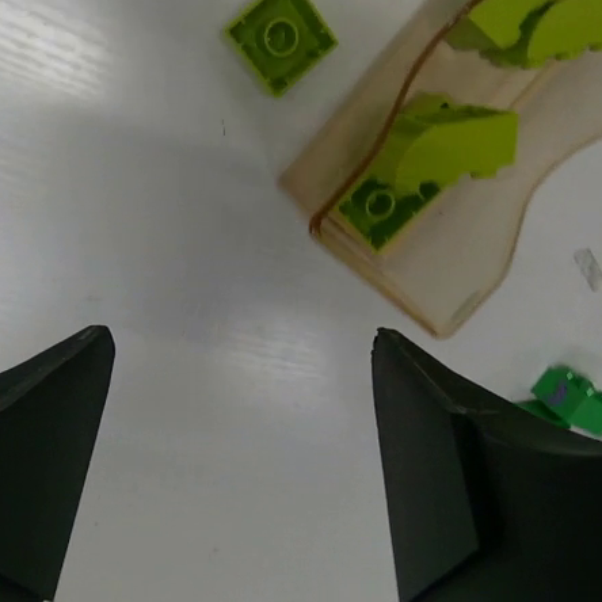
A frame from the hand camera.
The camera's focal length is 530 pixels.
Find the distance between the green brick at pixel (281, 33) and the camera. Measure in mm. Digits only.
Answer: 198
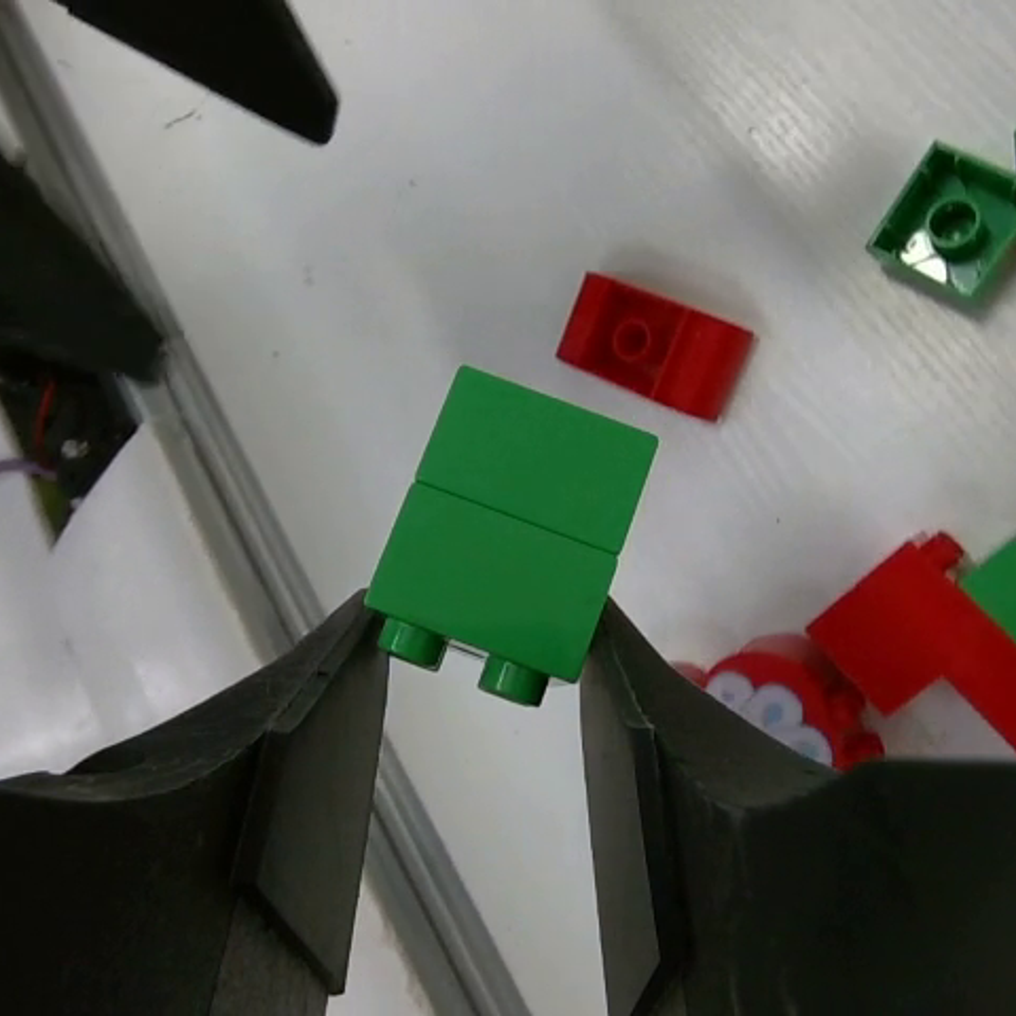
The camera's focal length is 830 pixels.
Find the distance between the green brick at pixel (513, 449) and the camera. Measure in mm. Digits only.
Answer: 120
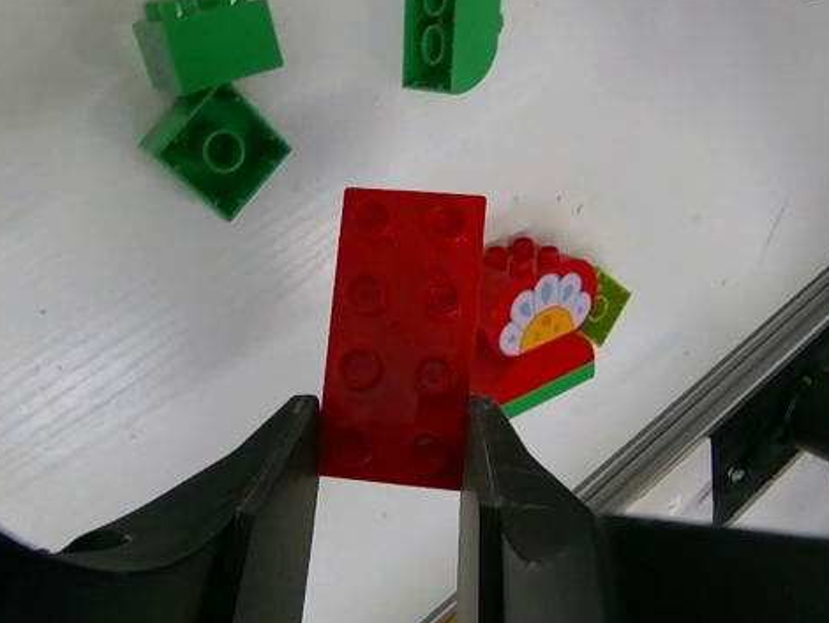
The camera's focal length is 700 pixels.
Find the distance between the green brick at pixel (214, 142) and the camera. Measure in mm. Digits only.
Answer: 212
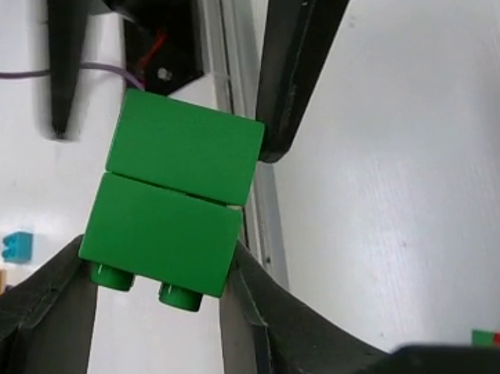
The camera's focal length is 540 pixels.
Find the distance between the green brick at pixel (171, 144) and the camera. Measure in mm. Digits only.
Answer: 119
